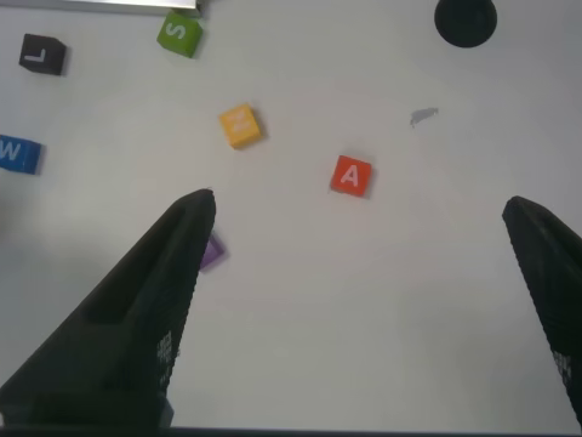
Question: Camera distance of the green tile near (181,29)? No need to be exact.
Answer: 350 millimetres

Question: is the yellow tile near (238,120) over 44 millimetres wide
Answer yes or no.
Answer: No

